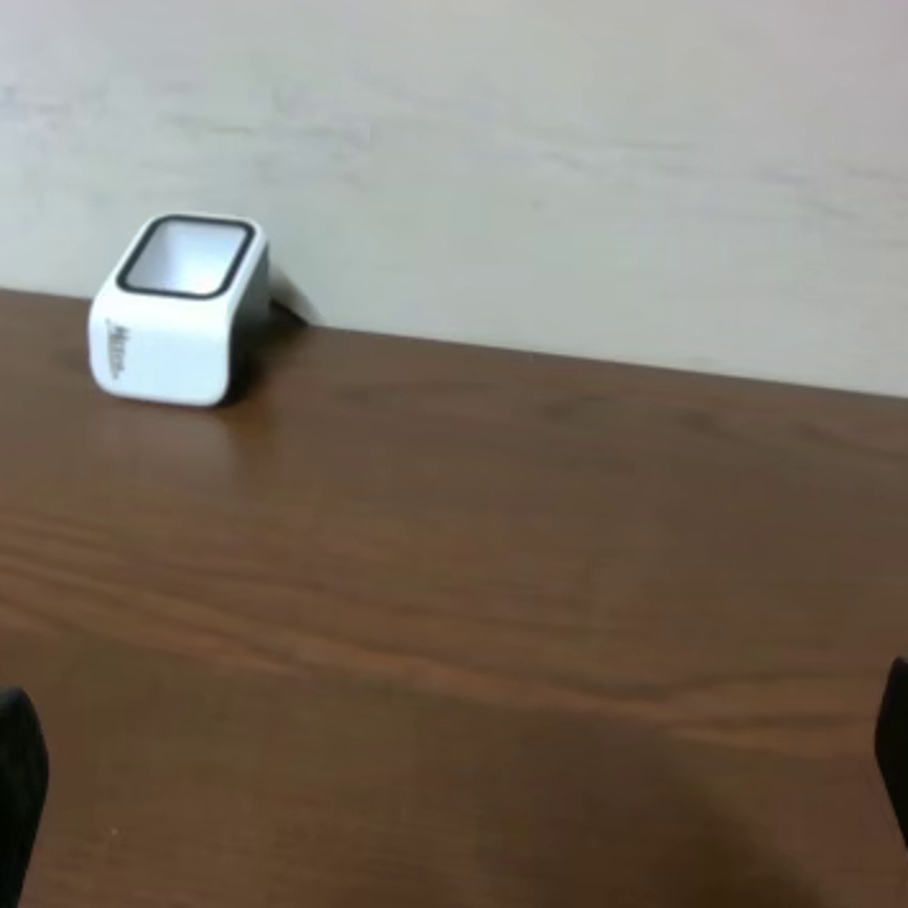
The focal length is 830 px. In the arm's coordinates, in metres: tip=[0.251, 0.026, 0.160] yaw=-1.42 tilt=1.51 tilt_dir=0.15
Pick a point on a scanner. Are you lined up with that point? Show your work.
Scanner: pixel (177, 307)
Spot straight below the gripper: below the picture
Error right in the picture ≈ -0.151 m
Error up in the picture ≈ 0.387 m
Picture right, in the arm's axes = (cos(yaw), sin(yaw)) = (cos(-1.42), sin(-1.42)) = (0.150, -0.989)
Picture up, in the arm's axes = (-sin(yaw), cos(yaw)) = (0.989, 0.150)
Move = error right × picture right + error up × picture up = -0.151 × (0.150, -0.989) + 0.387 × (0.989, 0.150) = (0.360, 0.207) m
New position = tip + move = (0.251, 0.026) + (0.360, 0.207) = (0.611, 0.233) m
Distance to move = √(0.360² + 0.207²) = 0.415 m
Lined up (within 0.02 m)? 0.415 ≥ 0.02, so no
